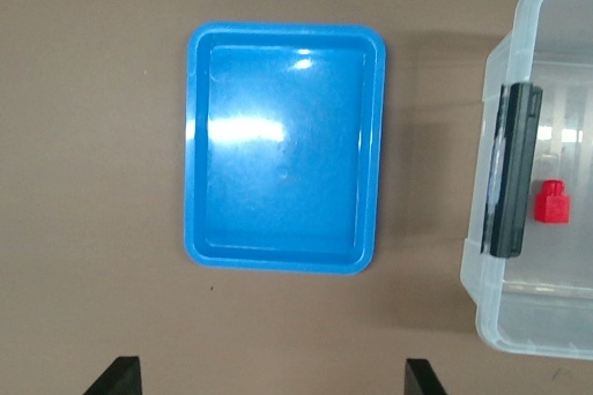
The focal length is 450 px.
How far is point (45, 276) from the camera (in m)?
0.675
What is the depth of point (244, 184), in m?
0.640
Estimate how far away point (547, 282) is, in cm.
63.4
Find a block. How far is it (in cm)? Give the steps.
Location: (551, 203)
Edges: (552, 179), (552, 223)
Size in pixels = 223 − 179 = 44 px
Real size ≈ 5.9 cm
Distance = focal length × real size ÷ size in pixels = 450 × 5.9 ÷ 44 = 60.3 cm
